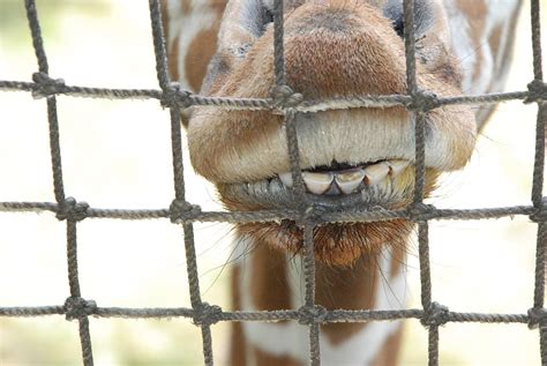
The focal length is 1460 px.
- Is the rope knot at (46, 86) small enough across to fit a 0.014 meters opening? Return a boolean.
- False
